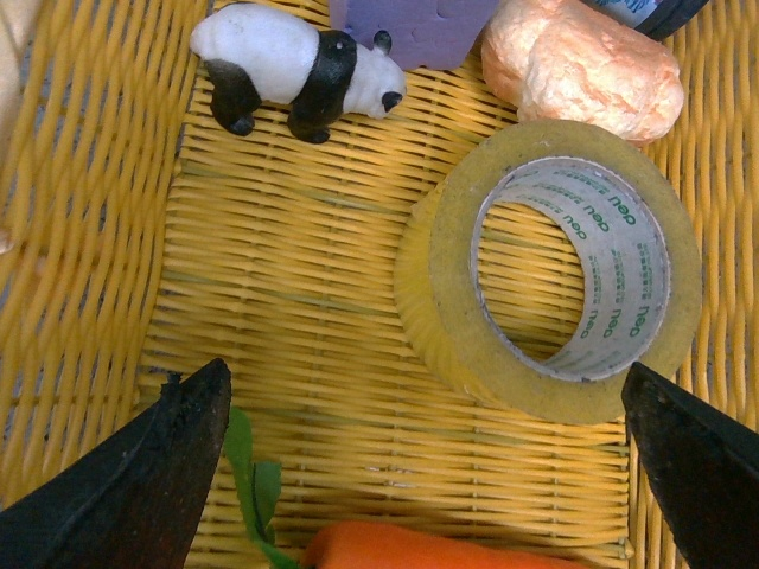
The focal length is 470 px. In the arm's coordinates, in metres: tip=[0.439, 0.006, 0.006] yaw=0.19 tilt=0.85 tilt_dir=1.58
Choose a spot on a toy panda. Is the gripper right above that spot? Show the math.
Toy panda: pixel (297, 71)
Where the gripper would land: (352, 406)
Error right in the image ≈ -0.033 m
Error up in the image ≈ 0.109 m
Image right, in the arm's axes = (cos(yaw), sin(yaw)) = (cos(0.19), sin(0.19)) = (0.982, 0.189)
Image up, in the arm's axes = (-sin(yaw), cos(yaw)) = (-0.189, 0.982)
Move = error right * image right + error up * image up = -0.033 * (0.982, 0.189) + 0.109 * (-0.189, 0.982) = (-0.053, 0.101) m
Goal = tip + move = (0.439, 0.006) + (-0.053, 0.101) = (0.386, 0.107) m
Length of the move = sqrt((-0.053)^2 + 0.101^2) = 0.114 m
Lined up (within 0.02 m)? 0.114 >= 0.02, so no
